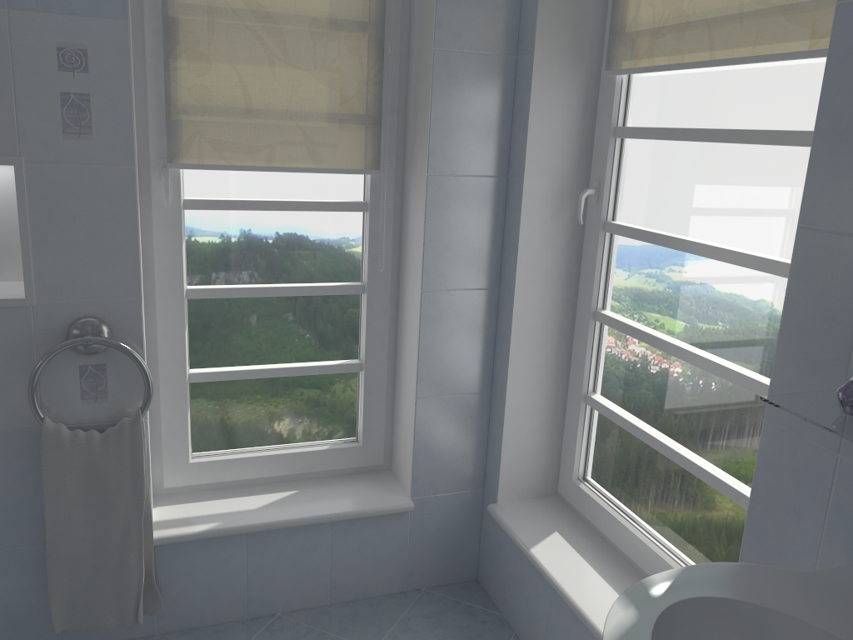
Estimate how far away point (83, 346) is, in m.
1.851
